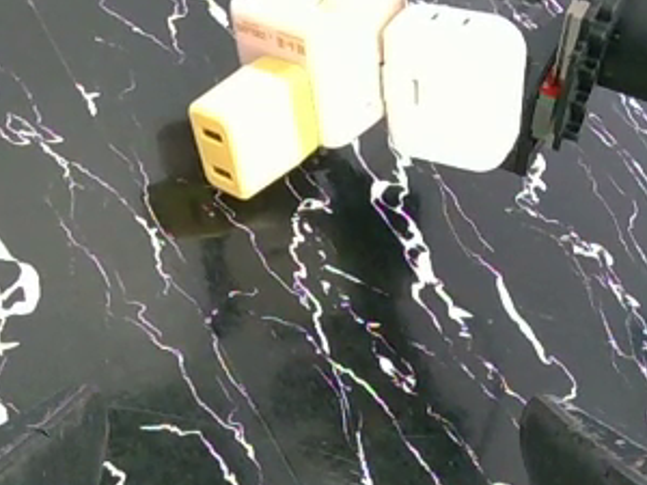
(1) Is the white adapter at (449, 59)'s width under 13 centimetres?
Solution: Yes.
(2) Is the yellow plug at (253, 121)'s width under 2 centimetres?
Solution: No.
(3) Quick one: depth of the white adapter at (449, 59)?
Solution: Roughly 336 millimetres.
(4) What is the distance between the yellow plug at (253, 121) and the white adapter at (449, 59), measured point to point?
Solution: Best guess: 84 millimetres.
